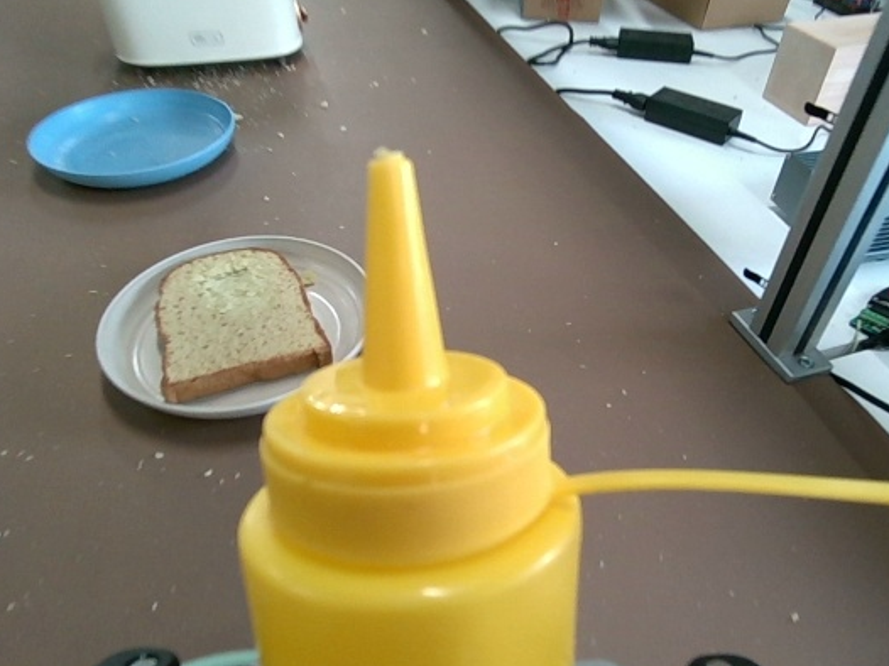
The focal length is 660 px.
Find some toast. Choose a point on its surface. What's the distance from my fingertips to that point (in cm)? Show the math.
Where the fingertips would meet: at (451, 628), depth ≈ 16.4 cm
Toast: at (237, 323), depth ≈ 48.0 cm
Forward = object depth - fingertip depth = 48.0 - 16.4 = 31.6 cm
Right of the fingertips ≈ -17.9 cm
Down from the fingertips ≈ -10.9 cm
Straight-line distance = √(forward² + right² + down²) = √(31.6² + (-17.9)² + (-10.9)²) = 37.9 cm
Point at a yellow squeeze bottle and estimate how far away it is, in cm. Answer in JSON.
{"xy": [409, 534], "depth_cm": 7.6}
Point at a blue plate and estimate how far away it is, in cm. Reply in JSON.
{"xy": [139, 137], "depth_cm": 69.4}
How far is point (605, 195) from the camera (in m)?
0.670
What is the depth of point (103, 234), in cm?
59.0
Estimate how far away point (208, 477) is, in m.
0.412
